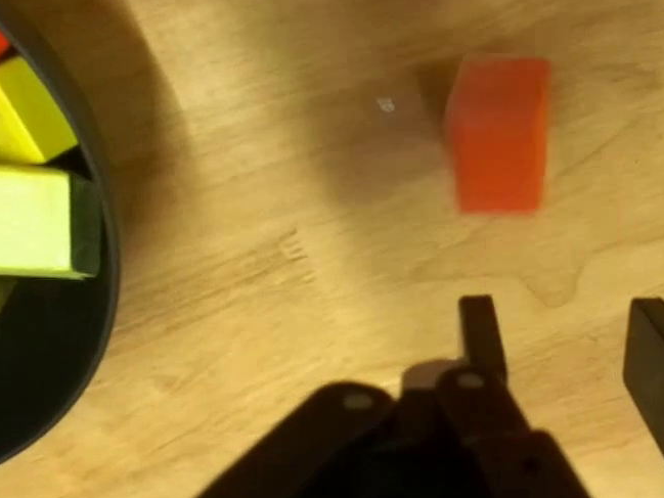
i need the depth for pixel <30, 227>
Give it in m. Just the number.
0.222

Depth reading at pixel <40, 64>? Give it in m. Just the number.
0.202

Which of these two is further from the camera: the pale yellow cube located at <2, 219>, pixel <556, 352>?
pixel <556, 352>

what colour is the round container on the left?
the round container is black.

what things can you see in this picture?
blocks, a round container, a wooden surface, gripper fingers

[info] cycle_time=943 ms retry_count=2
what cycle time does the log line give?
943 ms

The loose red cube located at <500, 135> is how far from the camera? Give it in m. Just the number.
0.211

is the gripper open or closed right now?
it's open, with a gap between its fingers.

